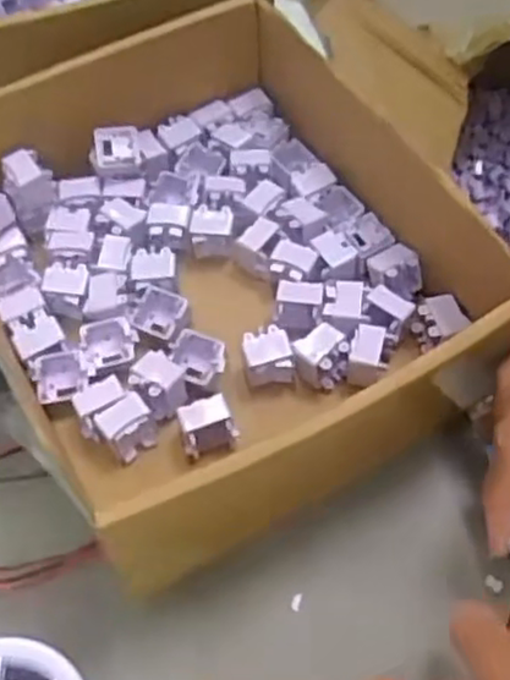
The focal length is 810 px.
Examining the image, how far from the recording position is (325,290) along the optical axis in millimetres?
344

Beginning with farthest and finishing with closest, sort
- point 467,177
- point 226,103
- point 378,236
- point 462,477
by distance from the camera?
point 467,177
point 226,103
point 378,236
point 462,477

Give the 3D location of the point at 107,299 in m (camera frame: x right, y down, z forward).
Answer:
(-0.063, -0.018, 0.347)

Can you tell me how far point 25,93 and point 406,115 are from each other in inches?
24.77

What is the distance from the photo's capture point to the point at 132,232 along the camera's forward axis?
1.201 feet

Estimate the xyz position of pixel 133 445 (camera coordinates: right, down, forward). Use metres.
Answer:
(-0.047, 0.041, 0.326)

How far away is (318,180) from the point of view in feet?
1.240

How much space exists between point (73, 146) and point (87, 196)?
0.048 m

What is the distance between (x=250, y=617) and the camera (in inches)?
11.74

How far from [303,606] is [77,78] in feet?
0.795

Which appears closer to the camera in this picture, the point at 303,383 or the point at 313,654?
the point at 313,654

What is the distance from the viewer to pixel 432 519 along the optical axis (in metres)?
0.315

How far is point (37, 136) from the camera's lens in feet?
1.269

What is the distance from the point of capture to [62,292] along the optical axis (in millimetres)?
349

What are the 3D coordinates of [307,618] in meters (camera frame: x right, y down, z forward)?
(0.019, 0.099, 0.297)

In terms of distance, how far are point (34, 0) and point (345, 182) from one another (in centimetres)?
19.4

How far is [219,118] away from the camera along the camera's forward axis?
39.9 cm

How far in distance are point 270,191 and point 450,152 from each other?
2.060 ft

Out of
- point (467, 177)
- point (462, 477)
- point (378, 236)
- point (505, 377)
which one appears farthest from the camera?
point (467, 177)

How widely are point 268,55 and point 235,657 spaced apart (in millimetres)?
267

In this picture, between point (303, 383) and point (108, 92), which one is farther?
point (108, 92)

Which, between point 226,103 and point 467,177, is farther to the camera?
point 467,177

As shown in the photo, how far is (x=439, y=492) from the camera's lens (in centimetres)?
32.1
